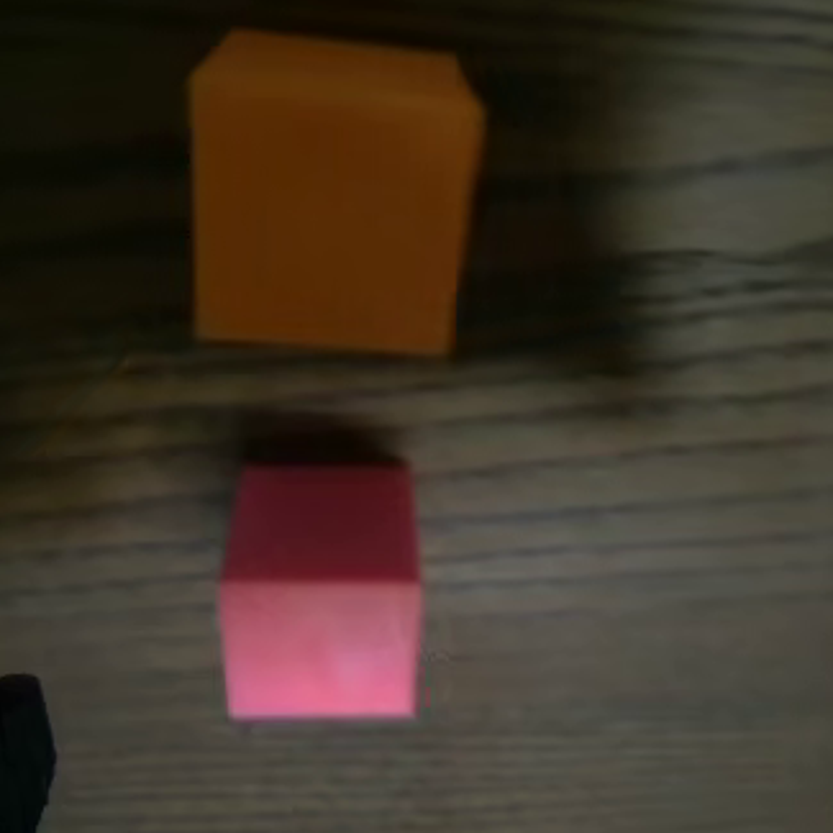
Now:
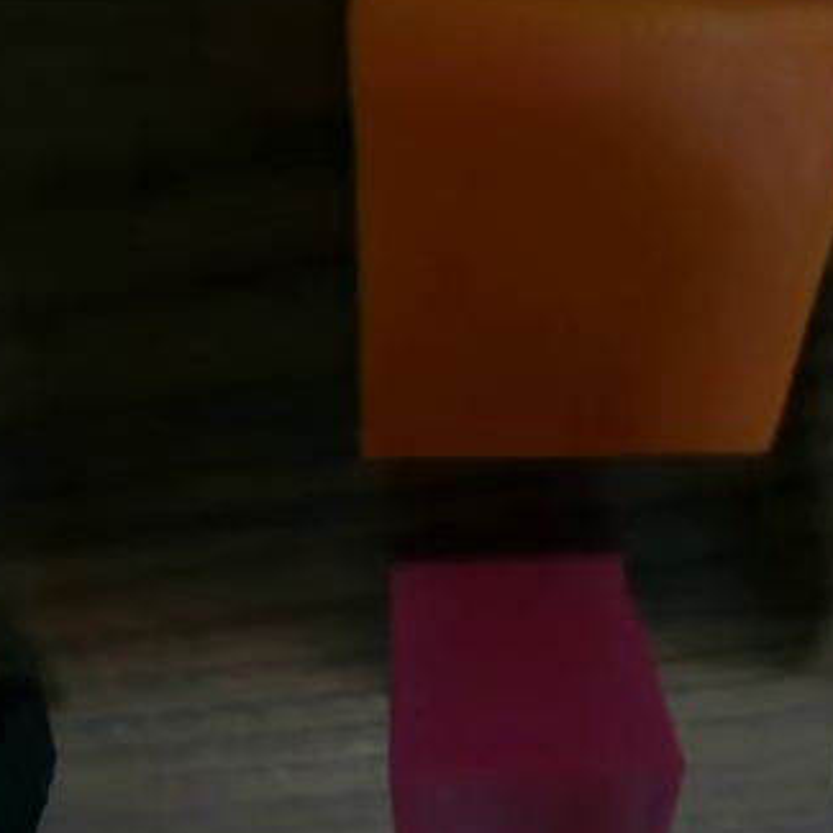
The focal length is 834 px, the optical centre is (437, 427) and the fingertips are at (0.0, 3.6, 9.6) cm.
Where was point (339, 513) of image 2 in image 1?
[201, 423]
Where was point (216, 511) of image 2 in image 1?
[111, 415]
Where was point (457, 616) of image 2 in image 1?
[282, 498]
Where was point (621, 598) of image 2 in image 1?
[401, 494]
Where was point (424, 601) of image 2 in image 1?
[260, 488]
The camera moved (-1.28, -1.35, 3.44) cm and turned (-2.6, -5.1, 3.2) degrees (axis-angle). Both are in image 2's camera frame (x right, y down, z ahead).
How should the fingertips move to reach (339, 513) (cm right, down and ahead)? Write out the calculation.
In image 1: (201, 423)
Lens distortion: small
With the camera's turn undone = (201, 423) rotated by (2.6, 5.1, -3.2) degrees = (278, 396)
Disparity in y = 396 - 513 = -117 px
Pixels from centre = 396 - 427 = -31 px
Depth = (focal length × move down - pixels from centre × move ahead) / disparity = (834 × (-1.35) - (-31) × 3.44) / (-117) = (-1125.9 - (-106.64)) / (-117) = -1019.26 / (-117) = 8.7 cm
Right of the camera = (x - centre x) × depth / focal length = (339 - 437) × 8.7 / 834 = -1.0 cm
Down from the camera = (y - centre y) × depth / focal length = (513 - 427) × 8.7 / 834 = 0.9 cm
From the fingertips = (right, down, depth) - fingertips = (-1.0, 0.9, 8.7) - (0.0, 3.6, 9.6) = (-1.0, -2.7, -0.9) cm
If I closed now, would that point be between the fingertips? no
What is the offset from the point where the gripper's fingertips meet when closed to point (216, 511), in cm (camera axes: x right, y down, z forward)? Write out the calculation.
In image 1: (111, 415)
Lens distortion: small
With the camera's turn undone = (111, 415) rotated by (2.6, 5.1, -3.2) degrees = (192, 394)
Disparity in y = 394 - 511 = -117 px
Pixels from centre = 394 - 427 = -33 px
Depth = (focal length × move down - pixels from centre × move ahead) / disparity = (834 × (-1.35) - (-33) × 3.44) / (-117) = (-1125.9 - (-113.52)) / (-117) = -1012.38 / (-117) = 8.7 cm
Right of the camera = (x - centre x) × depth / focal length = (216 - 437) × 8.7 / 834 = -2.3 cm
Down from the camera = (y - centre y) × depth / focal length = (511 - 427) × 8.7 / 834 = 0.9 cm
From the fingertips = (right, down, depth) - fingertips = (-2.3, 0.9, 8.7) - (0.0, 3.6, 9.6) = (-2.3, -2.7, -0.9) cm
If I closed now, would that point be between the fingertips? no
